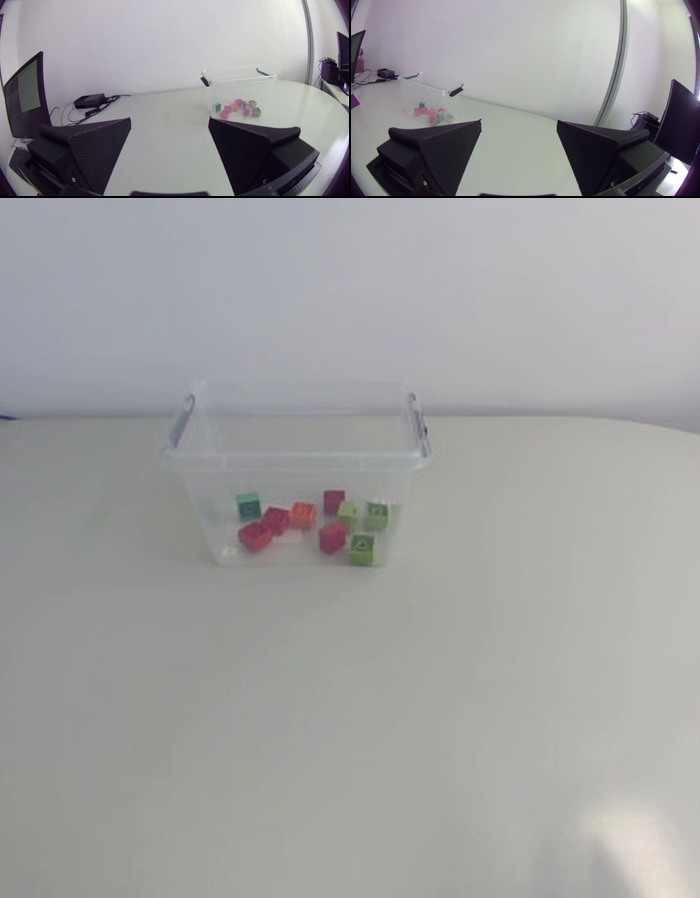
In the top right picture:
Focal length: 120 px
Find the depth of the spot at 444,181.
4.5 cm

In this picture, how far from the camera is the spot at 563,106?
83.3 cm

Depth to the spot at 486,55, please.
72.9 cm

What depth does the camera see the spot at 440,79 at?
49.9 cm

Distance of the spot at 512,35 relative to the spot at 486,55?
20.4 cm

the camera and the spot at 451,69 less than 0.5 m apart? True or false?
False

